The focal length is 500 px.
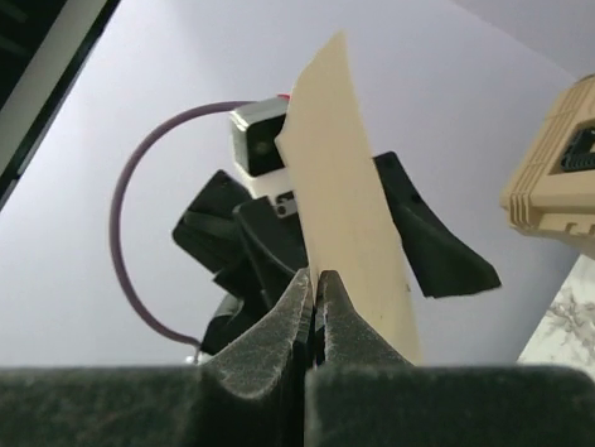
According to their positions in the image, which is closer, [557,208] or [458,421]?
[458,421]

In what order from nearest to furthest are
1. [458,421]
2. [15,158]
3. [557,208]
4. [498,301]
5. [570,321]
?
1. [458,421]
2. [557,208]
3. [570,321]
4. [498,301]
5. [15,158]

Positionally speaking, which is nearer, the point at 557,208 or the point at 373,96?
the point at 557,208

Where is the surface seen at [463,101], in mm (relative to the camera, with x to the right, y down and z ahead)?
(302, -222, 873)

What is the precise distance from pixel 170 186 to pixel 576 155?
2.100 ft

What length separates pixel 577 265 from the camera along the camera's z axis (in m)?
0.823

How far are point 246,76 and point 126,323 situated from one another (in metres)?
0.486

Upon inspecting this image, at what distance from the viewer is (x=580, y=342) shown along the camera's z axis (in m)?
0.714

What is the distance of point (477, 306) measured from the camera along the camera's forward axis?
89.3 centimetres

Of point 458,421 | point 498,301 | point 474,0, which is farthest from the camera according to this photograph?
point 498,301

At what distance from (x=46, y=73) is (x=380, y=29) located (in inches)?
85.16

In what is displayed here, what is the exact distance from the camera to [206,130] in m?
0.872

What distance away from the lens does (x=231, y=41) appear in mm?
874

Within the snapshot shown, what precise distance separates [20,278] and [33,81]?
195.5cm

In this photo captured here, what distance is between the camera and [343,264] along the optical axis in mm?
169

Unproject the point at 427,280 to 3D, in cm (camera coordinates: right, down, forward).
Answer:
(8.0, 3.5, 29.9)

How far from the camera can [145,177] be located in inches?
34.80

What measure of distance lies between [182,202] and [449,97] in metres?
0.513

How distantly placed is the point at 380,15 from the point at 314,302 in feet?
2.823

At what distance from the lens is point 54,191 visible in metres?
0.895

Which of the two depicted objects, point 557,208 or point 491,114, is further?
point 491,114

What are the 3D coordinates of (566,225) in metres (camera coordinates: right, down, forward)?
(0.321, 0.002, 0.562)

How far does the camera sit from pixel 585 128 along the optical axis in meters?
0.578
